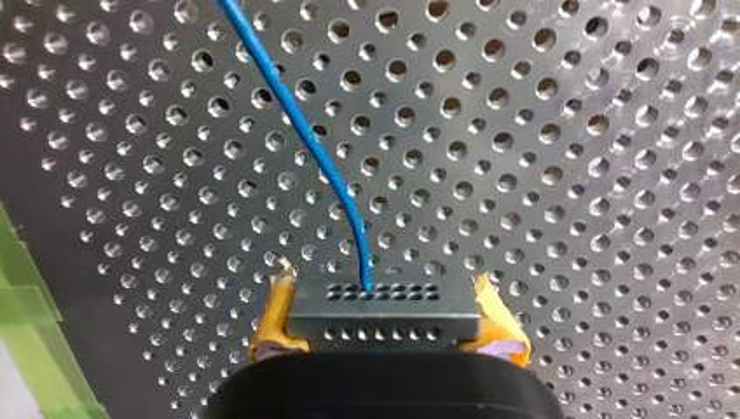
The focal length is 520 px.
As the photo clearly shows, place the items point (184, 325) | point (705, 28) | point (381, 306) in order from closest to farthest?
1. point (381, 306)
2. point (705, 28)
3. point (184, 325)

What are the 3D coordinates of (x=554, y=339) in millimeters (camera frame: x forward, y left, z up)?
(284, -98, -62)

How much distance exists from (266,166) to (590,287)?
0.566 feet

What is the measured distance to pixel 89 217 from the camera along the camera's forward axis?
264 millimetres

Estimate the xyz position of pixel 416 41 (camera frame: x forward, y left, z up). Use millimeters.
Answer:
(219, -18, 76)

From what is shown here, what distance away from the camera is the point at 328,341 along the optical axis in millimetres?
114

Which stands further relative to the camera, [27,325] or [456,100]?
[27,325]

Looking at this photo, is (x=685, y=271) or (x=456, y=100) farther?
(x=685, y=271)

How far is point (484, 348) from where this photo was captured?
11.4 centimetres

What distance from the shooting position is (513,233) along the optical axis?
255 millimetres

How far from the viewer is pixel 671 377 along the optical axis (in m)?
0.292

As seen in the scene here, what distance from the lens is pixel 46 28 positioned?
0.222m

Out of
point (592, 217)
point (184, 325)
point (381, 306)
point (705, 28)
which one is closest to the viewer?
point (381, 306)

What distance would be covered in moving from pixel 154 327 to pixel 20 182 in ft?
0.328

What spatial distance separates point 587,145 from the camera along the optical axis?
0.233 metres

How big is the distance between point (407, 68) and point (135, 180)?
0.139 m

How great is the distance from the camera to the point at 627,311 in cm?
27.3

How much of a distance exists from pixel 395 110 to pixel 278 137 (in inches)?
2.20

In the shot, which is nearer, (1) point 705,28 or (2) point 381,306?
(2) point 381,306

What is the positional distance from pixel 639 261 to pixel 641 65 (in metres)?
0.095

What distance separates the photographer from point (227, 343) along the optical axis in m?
0.298

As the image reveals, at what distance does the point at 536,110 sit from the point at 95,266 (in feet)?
0.766

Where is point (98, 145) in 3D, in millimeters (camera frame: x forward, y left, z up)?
(245, 127, 36)
